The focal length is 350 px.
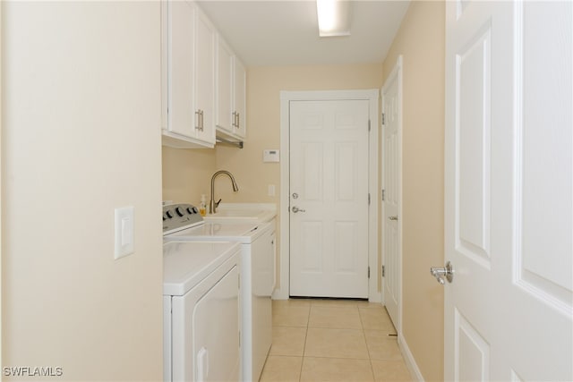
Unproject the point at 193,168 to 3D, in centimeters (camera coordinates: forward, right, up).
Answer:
(309, -82, 20)

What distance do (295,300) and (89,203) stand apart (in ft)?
10.3

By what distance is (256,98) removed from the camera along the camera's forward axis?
3.57 metres

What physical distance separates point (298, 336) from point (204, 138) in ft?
5.53

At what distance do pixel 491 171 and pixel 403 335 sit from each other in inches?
79.6

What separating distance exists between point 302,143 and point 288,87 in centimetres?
59

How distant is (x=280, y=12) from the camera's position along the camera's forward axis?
2.40m

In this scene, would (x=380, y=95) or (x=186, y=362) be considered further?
(x=380, y=95)

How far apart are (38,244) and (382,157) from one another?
3.13 metres

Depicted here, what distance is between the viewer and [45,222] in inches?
22.6

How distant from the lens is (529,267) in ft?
2.18

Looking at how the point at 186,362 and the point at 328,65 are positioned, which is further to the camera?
the point at 328,65

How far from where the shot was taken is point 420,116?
2031mm

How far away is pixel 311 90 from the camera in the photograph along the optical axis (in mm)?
3518

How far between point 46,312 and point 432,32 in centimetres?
195

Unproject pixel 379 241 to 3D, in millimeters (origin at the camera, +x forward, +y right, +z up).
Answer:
(3488, 923, -508)

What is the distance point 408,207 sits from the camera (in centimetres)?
231

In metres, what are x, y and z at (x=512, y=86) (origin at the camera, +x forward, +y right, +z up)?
(0.71, 0.46, 0.21)

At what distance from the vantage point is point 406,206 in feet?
7.86

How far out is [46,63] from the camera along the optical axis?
57 centimetres

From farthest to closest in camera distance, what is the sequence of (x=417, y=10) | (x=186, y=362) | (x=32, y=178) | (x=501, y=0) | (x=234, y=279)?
(x=417, y=10) > (x=234, y=279) > (x=186, y=362) > (x=501, y=0) > (x=32, y=178)

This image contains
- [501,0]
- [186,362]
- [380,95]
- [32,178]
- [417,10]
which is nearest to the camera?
[32,178]

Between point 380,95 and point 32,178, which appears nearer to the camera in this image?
point 32,178
